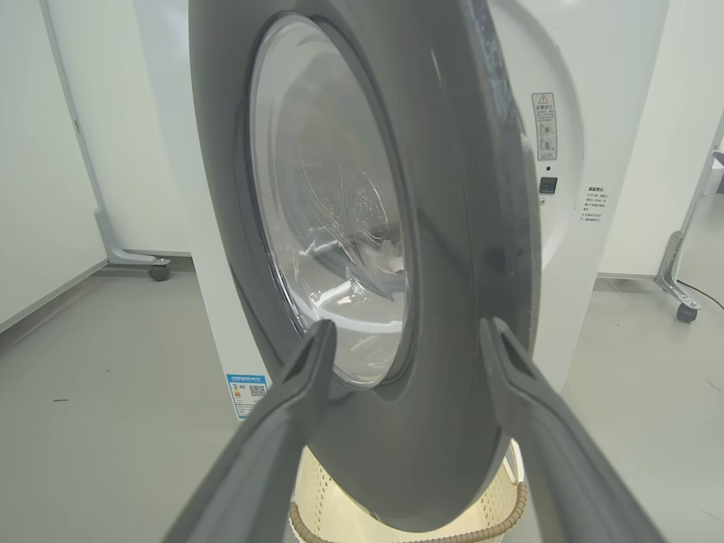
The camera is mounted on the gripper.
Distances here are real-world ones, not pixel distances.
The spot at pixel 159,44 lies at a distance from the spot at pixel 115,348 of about 77.4cm.
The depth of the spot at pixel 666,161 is 97.0cm.
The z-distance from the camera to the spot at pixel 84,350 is 94.9cm.
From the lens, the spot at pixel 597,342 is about 92.7cm away.
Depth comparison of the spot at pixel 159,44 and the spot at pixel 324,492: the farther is the spot at pixel 324,492.
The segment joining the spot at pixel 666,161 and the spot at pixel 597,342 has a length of 55.9cm.
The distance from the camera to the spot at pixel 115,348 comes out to 95.1cm.
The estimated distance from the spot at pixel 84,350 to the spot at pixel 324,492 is 75.1cm.
